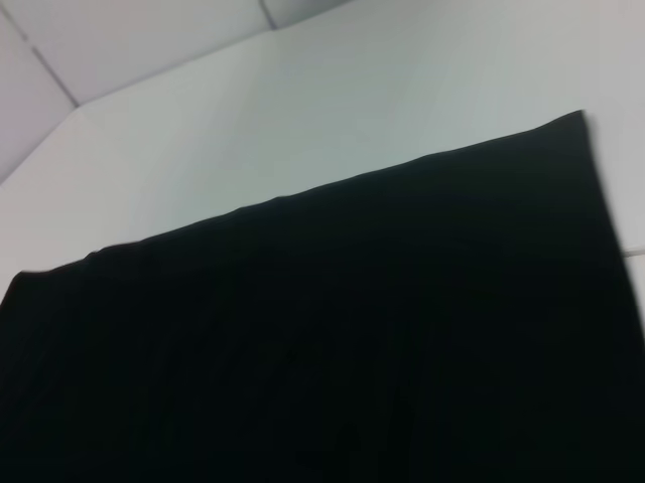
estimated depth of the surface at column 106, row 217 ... 64 centimeters
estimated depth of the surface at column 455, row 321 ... 31 centimeters
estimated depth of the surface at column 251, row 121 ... 66 centimeters
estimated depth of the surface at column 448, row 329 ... 31 centimeters
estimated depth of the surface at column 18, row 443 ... 41 centimeters
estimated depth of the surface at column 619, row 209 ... 32 centimeters
